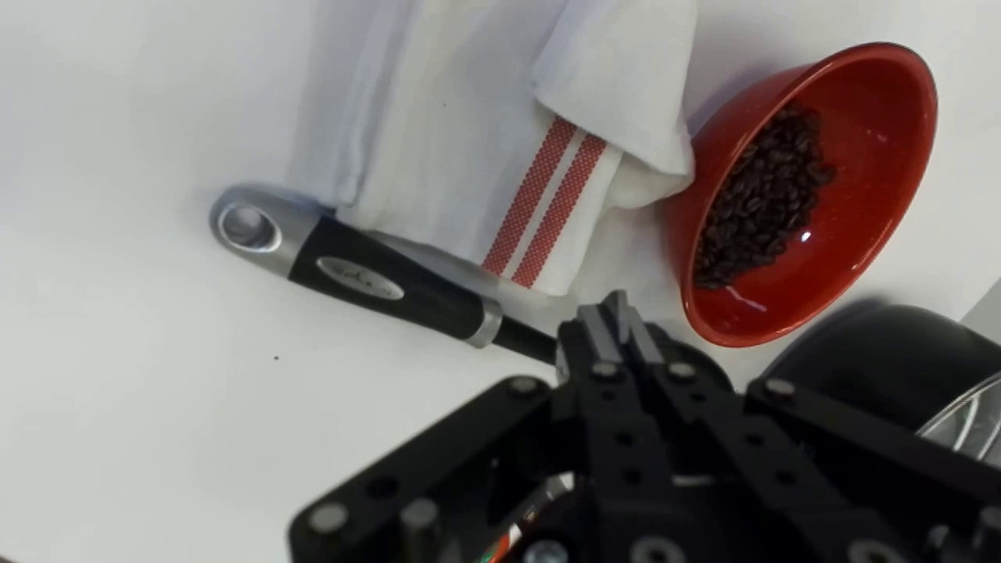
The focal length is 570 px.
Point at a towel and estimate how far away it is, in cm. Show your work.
Position in the image: (512, 131)
Edge pixels: (334, 147), (690, 147)
Apparent size = 690 - 334 = 356 px
Actual size ≈ 15.0 cm
Distance from the camera = focal length * actual size / apparent size = 570 * 15.0 / 356 = 24.0 cm
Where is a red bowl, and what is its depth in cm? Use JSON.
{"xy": [866, 87], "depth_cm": 28.2}
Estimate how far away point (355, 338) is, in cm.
27.8
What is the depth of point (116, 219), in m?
0.203
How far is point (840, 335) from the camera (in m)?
0.461
